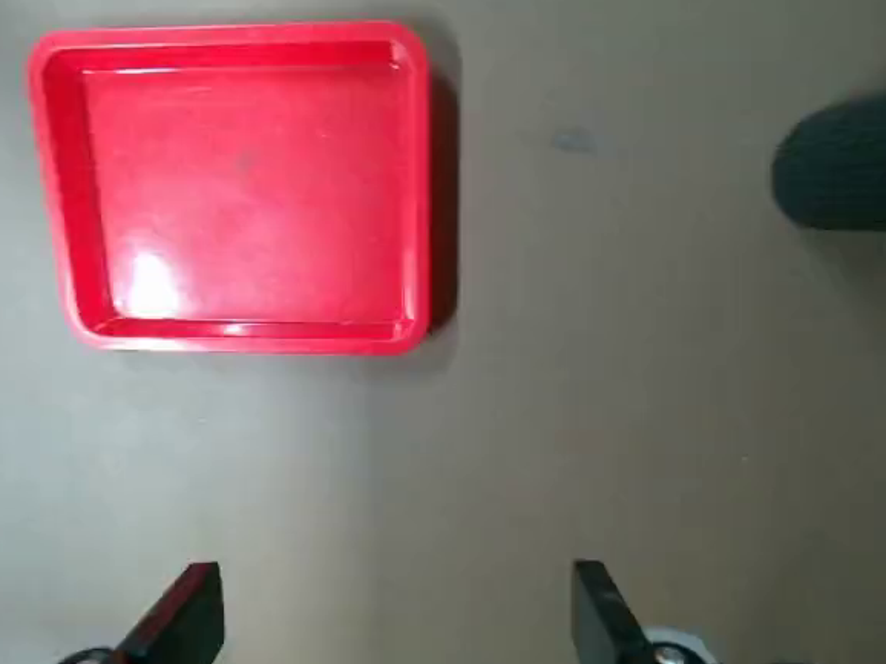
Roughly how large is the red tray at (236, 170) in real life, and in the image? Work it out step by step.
True size: about 32.7 cm
Opposite edges: (46, 187), (426, 187)
Apparent size = 426 - 46 = 380 px
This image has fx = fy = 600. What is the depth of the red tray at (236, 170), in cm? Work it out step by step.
Distance = focal length * true size / apparent size = 600 * 32.7 / 380 = 51.6 cm
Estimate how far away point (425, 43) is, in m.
0.478
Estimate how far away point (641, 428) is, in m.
0.541
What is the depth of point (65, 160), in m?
0.505
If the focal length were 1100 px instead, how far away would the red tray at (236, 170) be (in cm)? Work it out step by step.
Distance = focal length * true size / apparent size = 1100 * 32.7 / 380 = 94.7 cm
